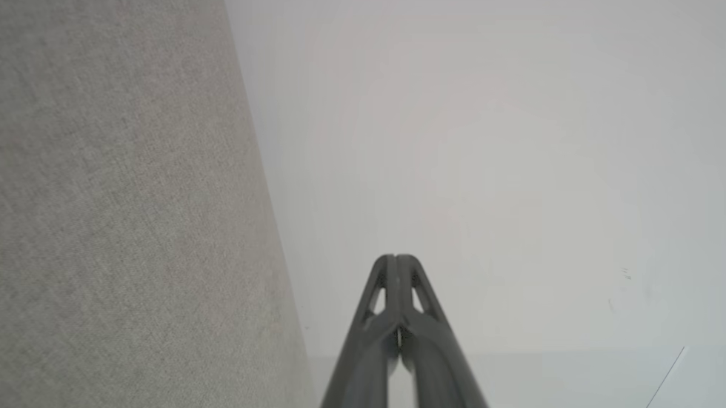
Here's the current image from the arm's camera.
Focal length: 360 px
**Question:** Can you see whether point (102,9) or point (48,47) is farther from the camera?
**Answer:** point (102,9)

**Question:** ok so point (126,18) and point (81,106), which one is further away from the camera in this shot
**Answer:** point (126,18)

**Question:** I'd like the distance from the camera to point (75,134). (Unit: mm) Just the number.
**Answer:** 167

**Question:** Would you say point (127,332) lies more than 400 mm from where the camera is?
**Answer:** No.

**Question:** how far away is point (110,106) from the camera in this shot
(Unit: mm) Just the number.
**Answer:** 186

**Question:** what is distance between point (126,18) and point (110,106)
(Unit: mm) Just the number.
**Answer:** 52

